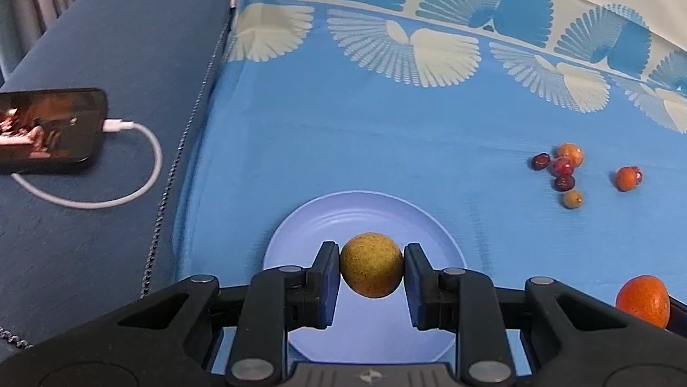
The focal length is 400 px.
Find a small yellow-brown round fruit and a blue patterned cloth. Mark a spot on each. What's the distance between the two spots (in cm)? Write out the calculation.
Small yellow-brown round fruit: at (371, 265), depth ≈ 13.0 cm
Blue patterned cloth: at (386, 139), depth ≈ 52.9 cm
Gap in the image plane ≈ 5.9 cm
Depth gap = 52.9 - 13.0 = 39.9 cm
Total distance = sqrt(gap in the image plane^2 + depth gap^2) = sqrt(5.9^2 + 39.9^2) = 40.3 cm
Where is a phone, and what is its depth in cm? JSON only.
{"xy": [28, 131], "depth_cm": 21.3}
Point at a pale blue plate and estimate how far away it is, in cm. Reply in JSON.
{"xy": [326, 221], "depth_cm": 41.1}
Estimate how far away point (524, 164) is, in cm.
54.4
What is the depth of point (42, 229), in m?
0.195
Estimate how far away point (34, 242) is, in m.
0.188
